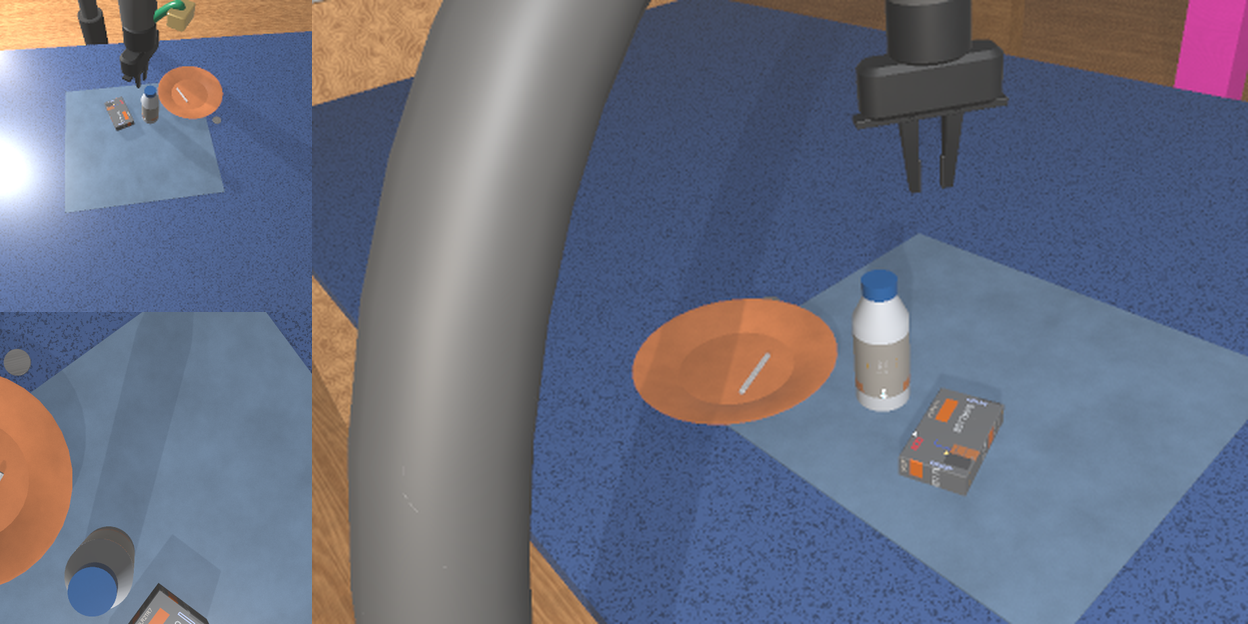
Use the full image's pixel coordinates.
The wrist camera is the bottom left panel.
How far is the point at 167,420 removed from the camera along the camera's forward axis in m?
0.36

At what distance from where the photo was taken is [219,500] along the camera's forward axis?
362mm

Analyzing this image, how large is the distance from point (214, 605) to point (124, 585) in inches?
5.22

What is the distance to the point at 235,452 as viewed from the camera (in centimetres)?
36.4

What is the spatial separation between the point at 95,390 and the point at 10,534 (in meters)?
0.15

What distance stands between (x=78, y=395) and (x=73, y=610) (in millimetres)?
199

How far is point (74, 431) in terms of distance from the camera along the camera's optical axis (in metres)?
0.36

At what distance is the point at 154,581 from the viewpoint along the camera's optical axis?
0.36 metres

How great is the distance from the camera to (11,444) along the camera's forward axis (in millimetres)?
352

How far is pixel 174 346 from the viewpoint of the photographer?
364 millimetres

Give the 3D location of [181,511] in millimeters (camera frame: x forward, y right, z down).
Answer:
(361, 24, 40)

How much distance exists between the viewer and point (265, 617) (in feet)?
1.19

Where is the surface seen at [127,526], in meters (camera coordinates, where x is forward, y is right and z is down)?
(0.358, -0.026, 0.054)

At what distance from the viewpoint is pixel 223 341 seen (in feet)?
1.20

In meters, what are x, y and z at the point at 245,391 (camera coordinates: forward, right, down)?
(0.366, 0.083, -0.072)
